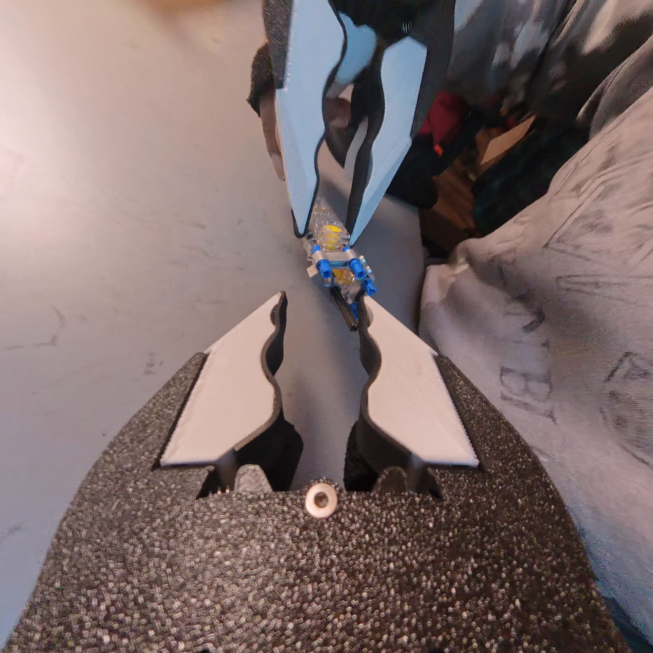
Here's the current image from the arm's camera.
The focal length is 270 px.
The z-distance from the camera to pixel 469,212 is 248.0 centimeters.
Pixel 74,437 lies at a distance from pixel 77,462 of about 1.0 centimeters.
Pixel 213,0 appears at a camera distance of 30.7 centimeters.
